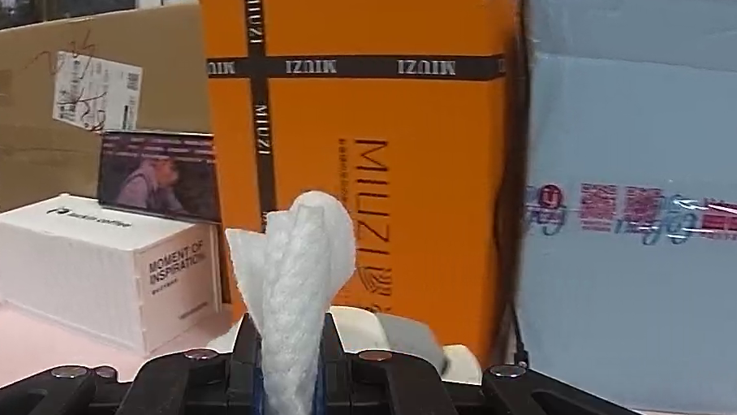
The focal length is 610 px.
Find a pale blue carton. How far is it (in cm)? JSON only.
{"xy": [726, 151], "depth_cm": 30.5}
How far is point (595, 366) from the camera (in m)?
0.370
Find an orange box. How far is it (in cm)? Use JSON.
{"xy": [369, 85], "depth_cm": 38.4}
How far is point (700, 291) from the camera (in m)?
0.327
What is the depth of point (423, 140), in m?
0.377
